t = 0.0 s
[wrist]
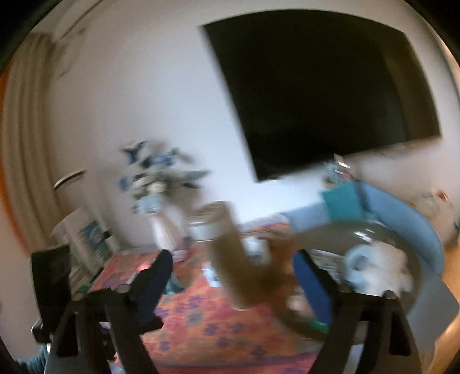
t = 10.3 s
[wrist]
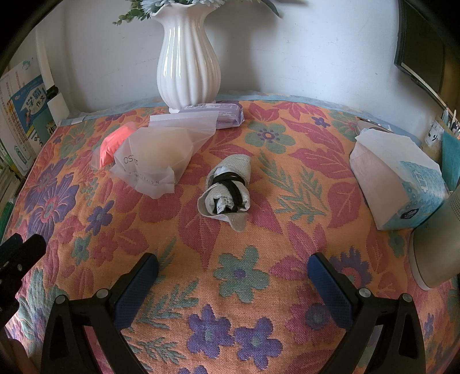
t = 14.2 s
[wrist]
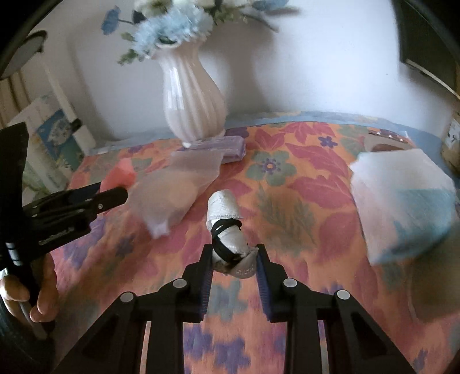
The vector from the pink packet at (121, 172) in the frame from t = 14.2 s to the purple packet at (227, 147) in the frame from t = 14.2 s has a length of 136 mm.
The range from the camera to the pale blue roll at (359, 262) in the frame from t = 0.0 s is 224 mm.
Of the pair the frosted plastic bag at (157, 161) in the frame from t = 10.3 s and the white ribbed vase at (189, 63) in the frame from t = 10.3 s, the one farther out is the white ribbed vase.
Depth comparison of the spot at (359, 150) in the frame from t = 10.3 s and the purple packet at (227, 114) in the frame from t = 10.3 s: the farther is the purple packet at (227, 114) in the frame from t = 10.3 s.
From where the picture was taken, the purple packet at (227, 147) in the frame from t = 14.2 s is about 218 mm away.
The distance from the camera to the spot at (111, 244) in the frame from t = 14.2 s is 178 mm.
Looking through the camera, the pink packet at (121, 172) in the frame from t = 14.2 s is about 176 mm away.
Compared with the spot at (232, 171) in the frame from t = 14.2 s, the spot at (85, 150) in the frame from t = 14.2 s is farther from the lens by 140 mm.
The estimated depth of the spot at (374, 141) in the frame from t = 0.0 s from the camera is 448 mm.
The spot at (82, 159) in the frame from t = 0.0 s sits 636 mm from the camera.
